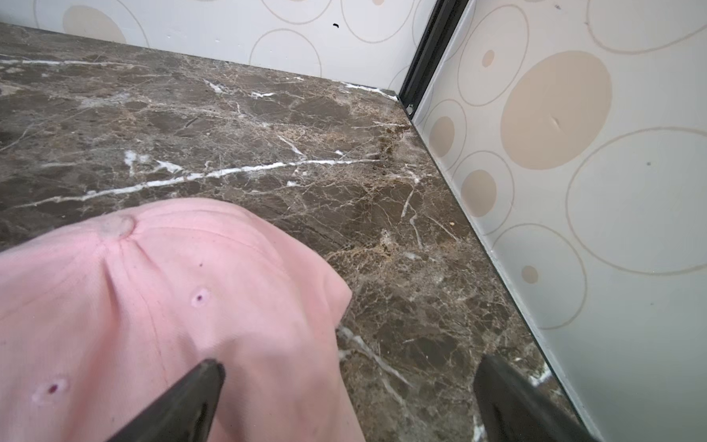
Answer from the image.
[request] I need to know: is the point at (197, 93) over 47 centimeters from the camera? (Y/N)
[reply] N
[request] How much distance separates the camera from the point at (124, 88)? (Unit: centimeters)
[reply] 25.3 centimeters
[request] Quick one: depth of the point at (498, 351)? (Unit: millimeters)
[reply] 200 millimeters
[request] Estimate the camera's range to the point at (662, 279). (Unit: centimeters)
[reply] 19.9 centimeters
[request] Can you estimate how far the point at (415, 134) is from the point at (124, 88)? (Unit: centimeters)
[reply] 32.0 centimeters
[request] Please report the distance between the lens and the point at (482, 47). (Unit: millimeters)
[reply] 345 millimeters
